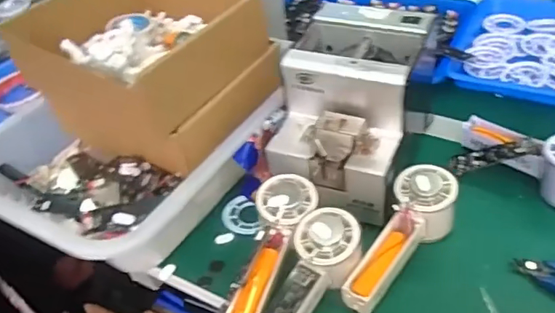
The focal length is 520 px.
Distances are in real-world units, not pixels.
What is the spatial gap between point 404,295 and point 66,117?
400 millimetres

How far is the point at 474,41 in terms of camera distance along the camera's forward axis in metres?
0.75

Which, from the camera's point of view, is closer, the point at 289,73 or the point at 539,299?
the point at 539,299

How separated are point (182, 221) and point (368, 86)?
23.4cm

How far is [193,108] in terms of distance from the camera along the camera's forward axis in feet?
1.69

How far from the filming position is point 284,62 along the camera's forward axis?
0.50 m

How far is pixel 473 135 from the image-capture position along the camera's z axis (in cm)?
56.8

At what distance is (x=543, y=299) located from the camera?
43.3cm

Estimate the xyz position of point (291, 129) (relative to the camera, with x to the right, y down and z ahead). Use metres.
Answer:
(0.015, -0.027, 0.535)

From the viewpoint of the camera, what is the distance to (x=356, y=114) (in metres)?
0.50

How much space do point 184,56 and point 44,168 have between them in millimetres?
230

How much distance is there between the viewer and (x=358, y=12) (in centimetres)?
55.1

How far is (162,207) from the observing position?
1.506 ft

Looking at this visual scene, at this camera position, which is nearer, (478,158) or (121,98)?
(121,98)

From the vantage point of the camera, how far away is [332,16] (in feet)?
1.83

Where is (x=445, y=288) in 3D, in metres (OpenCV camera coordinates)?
(0.151, 0.119, 0.452)

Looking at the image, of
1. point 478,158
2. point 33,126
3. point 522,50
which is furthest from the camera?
point 522,50

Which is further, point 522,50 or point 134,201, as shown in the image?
point 522,50

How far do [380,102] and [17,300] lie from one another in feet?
2.58

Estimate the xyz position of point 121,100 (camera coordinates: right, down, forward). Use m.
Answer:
(-0.137, -0.050, 0.471)

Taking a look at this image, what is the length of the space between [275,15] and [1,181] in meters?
0.36

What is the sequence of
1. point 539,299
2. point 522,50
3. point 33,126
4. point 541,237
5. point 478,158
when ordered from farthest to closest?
point 522,50, point 33,126, point 478,158, point 541,237, point 539,299

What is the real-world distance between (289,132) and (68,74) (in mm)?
213
